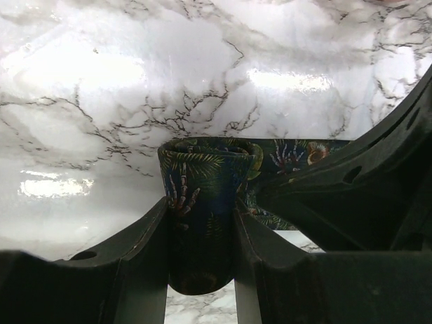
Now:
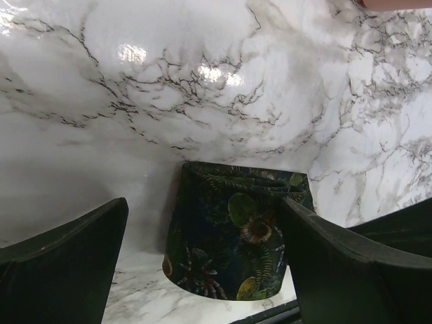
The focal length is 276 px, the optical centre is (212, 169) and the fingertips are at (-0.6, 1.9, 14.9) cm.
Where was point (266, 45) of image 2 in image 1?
[254, 70]
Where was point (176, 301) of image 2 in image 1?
[196, 318]
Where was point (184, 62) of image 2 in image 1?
[167, 104]
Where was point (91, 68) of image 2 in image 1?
[87, 124]
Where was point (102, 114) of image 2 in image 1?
[101, 158]
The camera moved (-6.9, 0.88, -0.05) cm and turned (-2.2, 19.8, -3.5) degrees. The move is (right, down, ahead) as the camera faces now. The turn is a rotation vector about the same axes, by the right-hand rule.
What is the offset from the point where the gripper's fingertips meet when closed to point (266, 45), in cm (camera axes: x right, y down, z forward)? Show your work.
Same point in image 1: (254, 70)
Lens distortion: small
With the camera's turn undone = (254, 70) rotated by (2.2, -19.8, 3.5) degrees = (164, 57)
Shift in x = 164 − 266 = -102 px
Pixels from centre = 164 − 212 = -48 px
Depth = (focal length × move right − pixels from centre × move ahead) ÷ shift = (276 × (-6.9) − (-48) × (-0.05)) ÷ (-102) = (-1904.4 − 2.4) ÷ (-102) = -1906.8 ÷ (-102) = 18.7 cm
Right of the camera ≈ 3.7 cm
Down from the camera ≈ -8.5 cm
From the fingertips = (right, down, depth) − fingertips = (3.7, -8.5, 18.7) − (-0.6, 1.9, 14.9) = (4.3, -10.4, 3.8) cm
Is that point where the fingertips would close? no
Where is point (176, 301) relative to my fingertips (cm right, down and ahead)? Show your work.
Same point in image 1: (196, 318)
Lens distortion: small
With the camera's turn undone = (196, 318) rotated by (2.2, -19.8, 3.5) degrees = (86, 313)
Shift in x = 86 − 176 = -90 px
Pixels from centre = 86 − 212 = -126 px
Depth = (focal length × move right − pixels from centre × move ahead) ÷ shift = (276 × (-6.9) − (-126) × (-0.05)) ÷ (-90) = (-1904.4 − 6.3) ÷ (-90) = -1910.7 ÷ (-90) = 21.2 cm
Right of the camera ≈ -2.8 cm
Down from the camera ≈ 10.3 cm
From the fingertips = (right, down, depth) − fingertips = (-2.8, 10.3, 21.2) − (-0.6, 1.9, 14.9) = (-2.2, 8.4, 6.3) cm
Is that point where the fingertips would close? no
